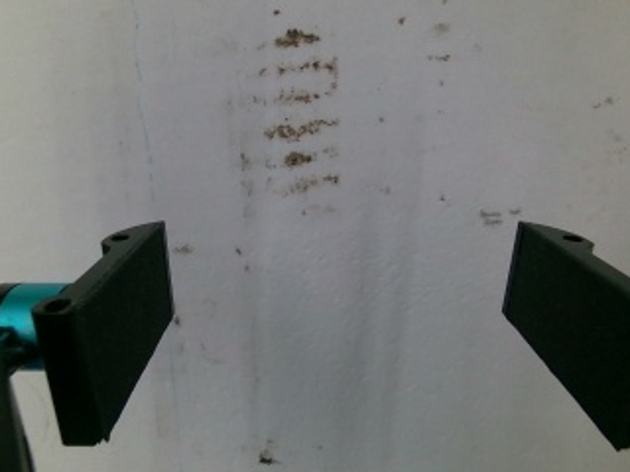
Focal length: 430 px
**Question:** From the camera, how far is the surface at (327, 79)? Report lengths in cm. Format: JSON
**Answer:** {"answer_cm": 16.4}

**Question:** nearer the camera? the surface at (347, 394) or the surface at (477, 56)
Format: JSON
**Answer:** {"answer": "surface at (477, 56)"}

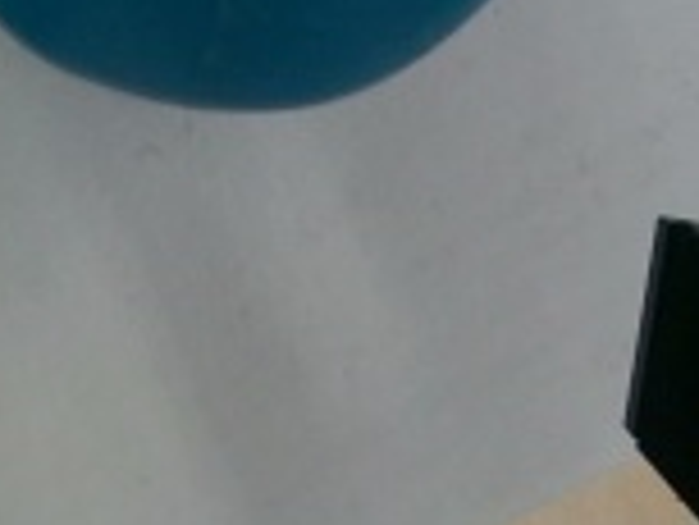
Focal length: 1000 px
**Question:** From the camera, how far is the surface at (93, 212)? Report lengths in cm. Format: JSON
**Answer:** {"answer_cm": 20.8}

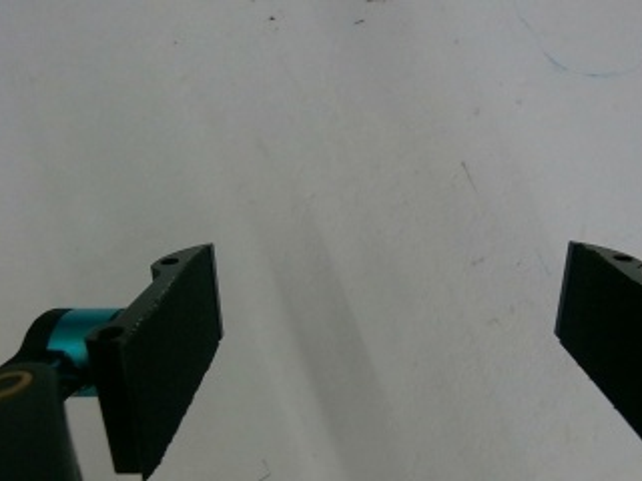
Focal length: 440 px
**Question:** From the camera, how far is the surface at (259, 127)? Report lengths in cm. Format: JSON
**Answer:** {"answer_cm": 19.9}

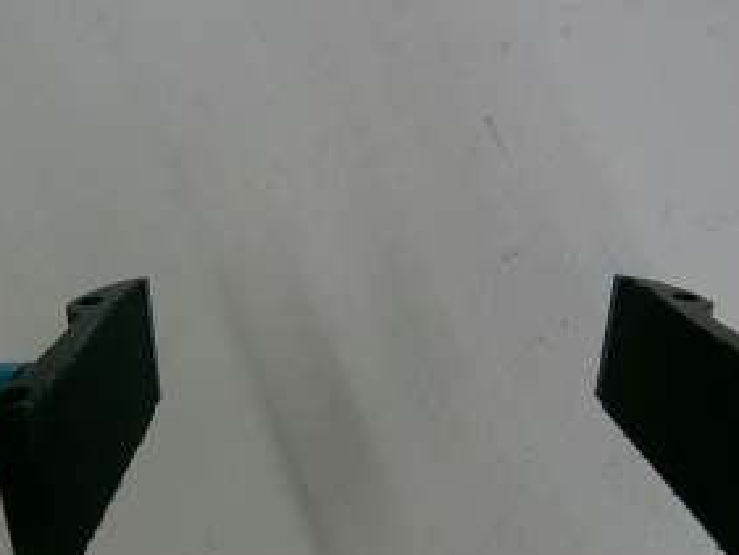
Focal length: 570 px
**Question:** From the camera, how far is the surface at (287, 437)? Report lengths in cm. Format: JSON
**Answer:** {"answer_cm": 16.9}

